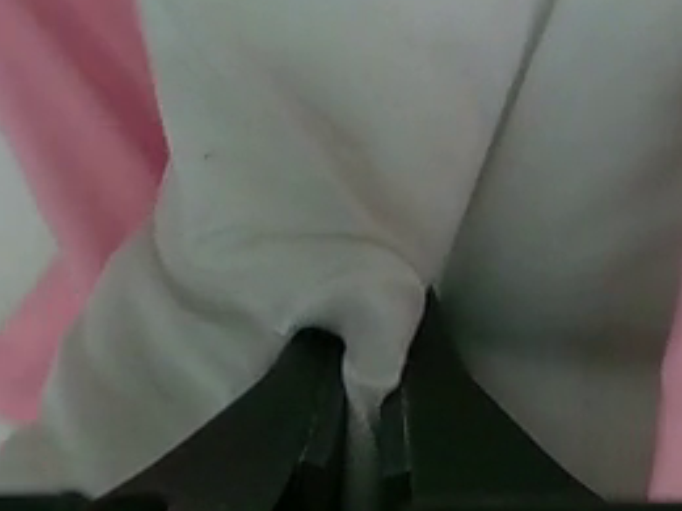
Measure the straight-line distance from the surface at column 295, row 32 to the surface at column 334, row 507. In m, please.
0.083 meters
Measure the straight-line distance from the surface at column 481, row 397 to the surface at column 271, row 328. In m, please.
0.040 meters
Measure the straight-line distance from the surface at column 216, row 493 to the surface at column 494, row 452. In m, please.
0.024 meters
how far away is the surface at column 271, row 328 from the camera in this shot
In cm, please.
13.6 centimeters
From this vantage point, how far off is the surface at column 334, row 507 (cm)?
8.5 centimeters
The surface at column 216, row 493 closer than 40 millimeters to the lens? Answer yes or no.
no
